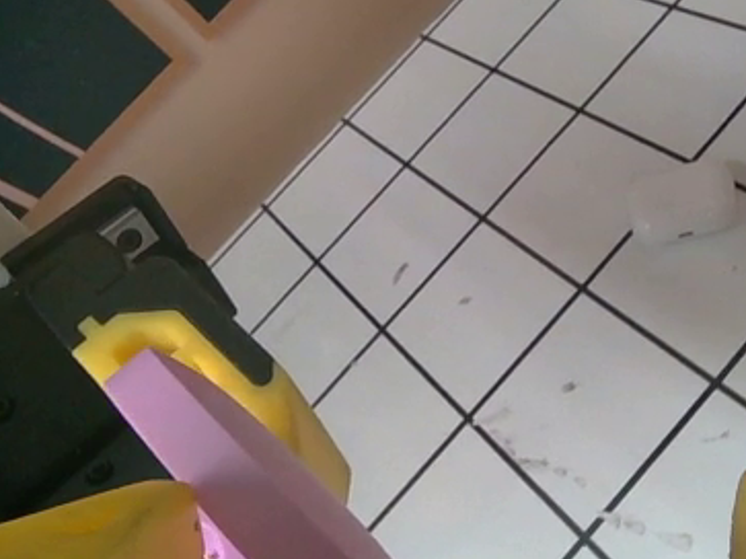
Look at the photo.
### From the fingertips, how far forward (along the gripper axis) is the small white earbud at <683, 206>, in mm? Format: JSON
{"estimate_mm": 337}

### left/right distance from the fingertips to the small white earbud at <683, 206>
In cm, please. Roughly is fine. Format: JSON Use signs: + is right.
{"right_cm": 13}

